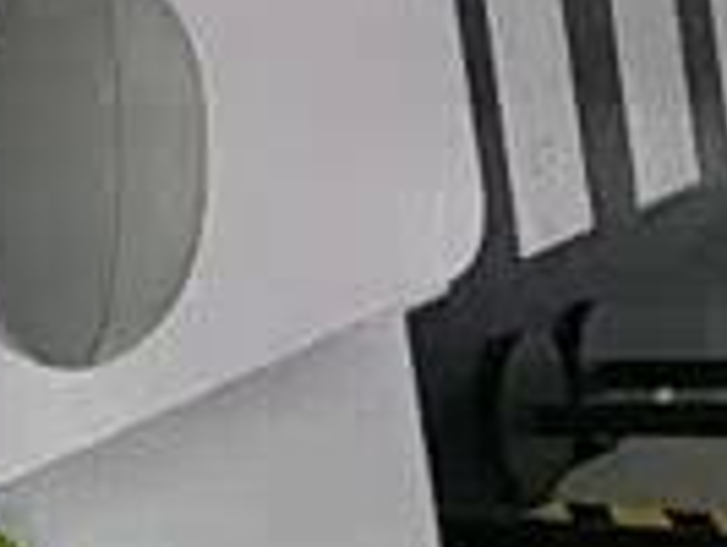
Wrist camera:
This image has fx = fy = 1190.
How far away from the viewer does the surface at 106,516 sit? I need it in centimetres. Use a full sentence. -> In camera coordinates, the surface at 106,516 has a depth of 40.2cm.
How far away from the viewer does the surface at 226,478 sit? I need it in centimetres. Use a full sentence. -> In camera coordinates, the surface at 226,478 has a depth of 46.0cm.
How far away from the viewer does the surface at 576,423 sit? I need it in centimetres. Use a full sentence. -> In camera coordinates, the surface at 576,423 has a depth of 229.5cm.
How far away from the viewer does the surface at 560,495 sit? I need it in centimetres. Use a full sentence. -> In camera coordinates, the surface at 560,495 has a depth of 246.7cm.
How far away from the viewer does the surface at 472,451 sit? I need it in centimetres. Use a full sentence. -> In camera coordinates, the surface at 472,451 has a depth of 221.7cm.
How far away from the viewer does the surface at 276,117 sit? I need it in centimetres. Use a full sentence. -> In camera coordinates, the surface at 276,117 has a depth of 42.3cm.
